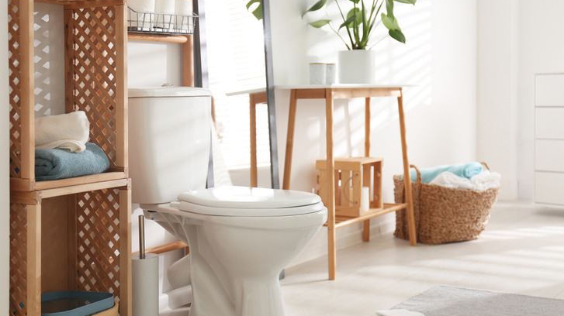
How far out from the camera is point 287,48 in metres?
3.04

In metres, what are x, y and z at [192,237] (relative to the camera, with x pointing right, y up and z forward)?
(-0.29, -0.26, 2.20)

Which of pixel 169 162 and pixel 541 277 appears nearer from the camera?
pixel 169 162

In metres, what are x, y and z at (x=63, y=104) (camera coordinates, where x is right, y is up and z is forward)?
(-0.67, 0.17, 2.09)

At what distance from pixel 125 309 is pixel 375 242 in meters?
1.90

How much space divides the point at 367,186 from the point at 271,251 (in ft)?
4.63

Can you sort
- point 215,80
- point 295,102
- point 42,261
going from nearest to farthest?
point 42,261, point 215,80, point 295,102

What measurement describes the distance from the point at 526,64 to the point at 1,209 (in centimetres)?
413

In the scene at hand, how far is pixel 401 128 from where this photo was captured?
3.39 m

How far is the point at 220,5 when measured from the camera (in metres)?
2.58

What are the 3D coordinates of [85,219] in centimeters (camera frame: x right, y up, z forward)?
(-60, -19, 208)

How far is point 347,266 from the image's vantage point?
10.1 feet

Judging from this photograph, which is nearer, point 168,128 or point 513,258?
point 168,128

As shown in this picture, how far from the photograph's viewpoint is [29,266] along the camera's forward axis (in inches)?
65.7

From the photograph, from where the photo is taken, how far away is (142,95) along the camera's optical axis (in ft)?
6.81

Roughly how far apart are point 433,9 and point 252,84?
6.53ft

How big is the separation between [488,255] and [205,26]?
1741 millimetres

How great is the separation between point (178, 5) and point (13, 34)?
63 cm

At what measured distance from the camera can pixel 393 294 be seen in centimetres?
261

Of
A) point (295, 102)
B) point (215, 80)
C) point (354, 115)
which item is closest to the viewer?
point (215, 80)

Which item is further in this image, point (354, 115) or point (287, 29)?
point (354, 115)

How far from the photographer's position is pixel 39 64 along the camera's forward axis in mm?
2001

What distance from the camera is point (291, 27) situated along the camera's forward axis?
10.0 ft
